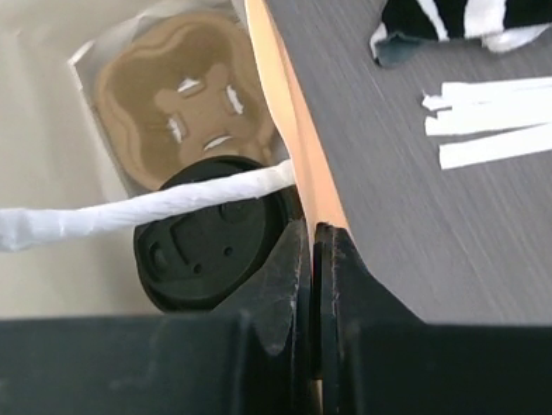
[request] What's the z-distance of the point at (x=517, y=135) from the camera in meters?
[reply] 0.454 m
[request] what depth is the point at (x=212, y=249) at
In meters, please.
[reply] 0.260 m
[request] What distance separates the point at (x=444, y=135) from the camera in meters?
[reply] 0.447 m
[request] Depth to the point at (x=455, y=34), please. In meters, please.
[reply] 0.417 m
